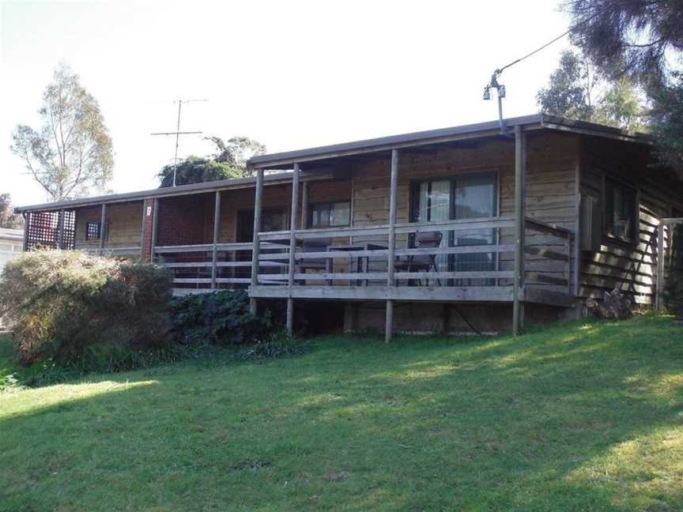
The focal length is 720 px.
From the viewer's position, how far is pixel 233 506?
17.3 feet

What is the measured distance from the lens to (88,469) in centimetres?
626

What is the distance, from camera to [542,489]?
4.80 meters

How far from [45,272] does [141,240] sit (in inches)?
273

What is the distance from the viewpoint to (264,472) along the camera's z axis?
578 cm

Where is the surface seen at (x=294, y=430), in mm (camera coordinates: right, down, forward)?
(-438, 1623, 6684)

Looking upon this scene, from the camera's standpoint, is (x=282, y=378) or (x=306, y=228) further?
(x=306, y=228)

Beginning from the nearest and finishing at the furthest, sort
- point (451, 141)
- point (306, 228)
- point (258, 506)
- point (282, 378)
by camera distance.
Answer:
point (258, 506) → point (282, 378) → point (451, 141) → point (306, 228)

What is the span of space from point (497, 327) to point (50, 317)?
7.35 meters

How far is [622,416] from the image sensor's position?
6.11m

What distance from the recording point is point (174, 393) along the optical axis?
872 centimetres

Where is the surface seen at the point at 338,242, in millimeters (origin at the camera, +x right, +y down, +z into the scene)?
(-59, -293, 15203)

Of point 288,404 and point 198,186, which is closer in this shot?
point 288,404

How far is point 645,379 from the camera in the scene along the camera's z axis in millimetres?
7270

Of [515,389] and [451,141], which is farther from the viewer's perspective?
[451,141]

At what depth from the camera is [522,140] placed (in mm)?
10555

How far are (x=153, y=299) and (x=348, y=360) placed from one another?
4.07 m

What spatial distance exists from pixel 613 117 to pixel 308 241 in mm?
19869

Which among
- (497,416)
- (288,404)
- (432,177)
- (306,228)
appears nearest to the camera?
(497,416)

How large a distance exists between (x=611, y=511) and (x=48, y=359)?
9558 mm

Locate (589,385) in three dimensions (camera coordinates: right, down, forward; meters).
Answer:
(2.49, 1.31, 7.20)

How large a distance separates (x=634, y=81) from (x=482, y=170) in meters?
2.85

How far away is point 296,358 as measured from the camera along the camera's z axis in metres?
11.1
